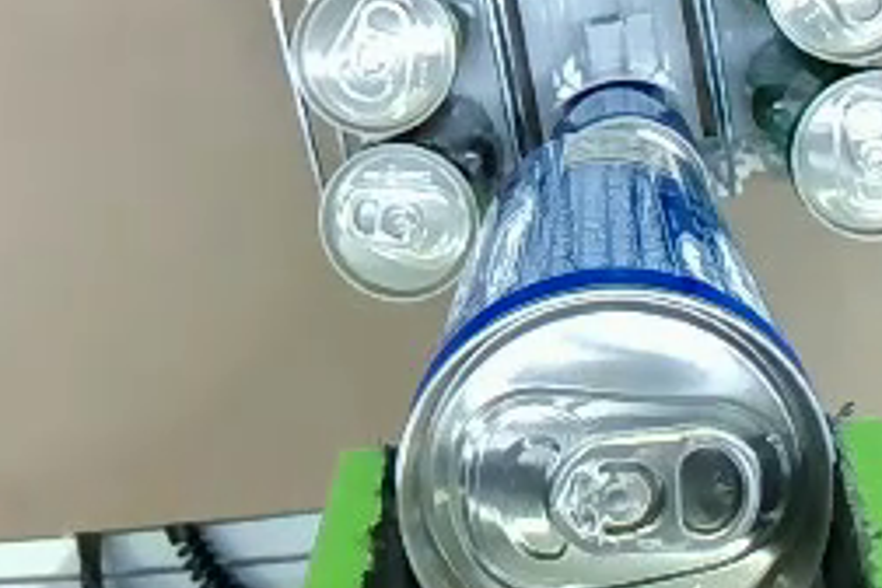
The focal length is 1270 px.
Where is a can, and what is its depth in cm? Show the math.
Location: (617, 439)
Opposite edges: (396, 502), (772, 322)
Span in pixels = sqrt((772 - 396)^2 + (502 - 322)^2) = 417 px
Actual span: about 4.5 cm
Distance = focal length * actual span / span in pixels = 1270 * 4.5 / 417 = 13.7 cm
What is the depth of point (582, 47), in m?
0.503
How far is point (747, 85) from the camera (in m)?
0.501
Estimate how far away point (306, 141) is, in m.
0.523
